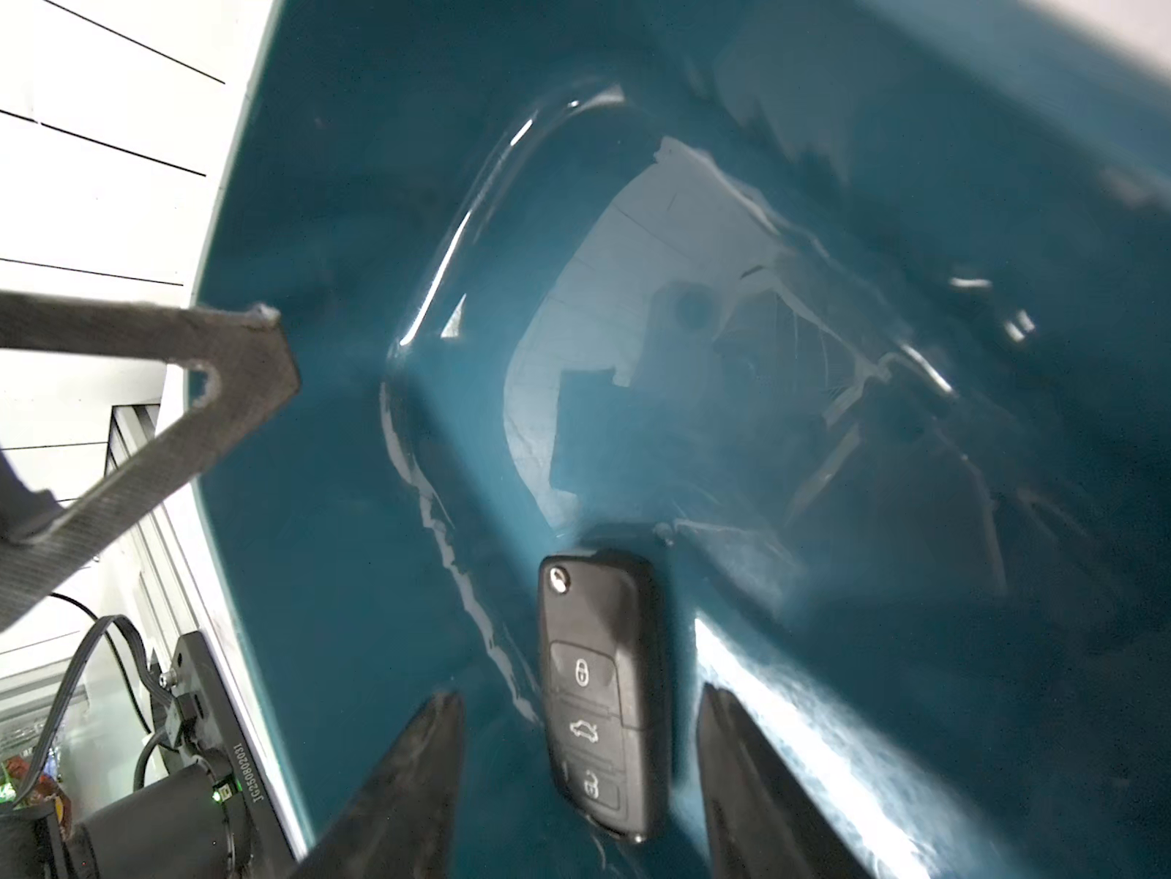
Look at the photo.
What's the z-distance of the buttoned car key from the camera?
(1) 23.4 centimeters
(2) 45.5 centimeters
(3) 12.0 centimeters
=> (3)
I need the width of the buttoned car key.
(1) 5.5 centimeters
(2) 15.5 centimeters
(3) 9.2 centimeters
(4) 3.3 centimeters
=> (4)
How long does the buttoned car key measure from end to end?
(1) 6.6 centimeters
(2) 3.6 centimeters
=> (1)
